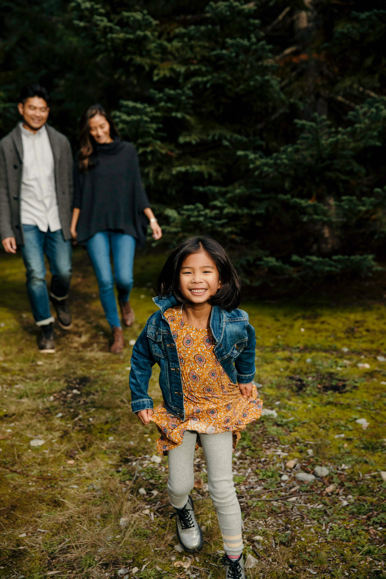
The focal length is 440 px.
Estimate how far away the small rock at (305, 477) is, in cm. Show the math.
Edges: (295, 475), (315, 479)
True size ≈ 13.1 cm
Size in pixels = sqrt((315 - 295)^2 + (479 - 475)^2) = 20 px
Distance from the camera = focal length * true size / size in pixels = 440 * 13.1 / 20 = 288.2 cm
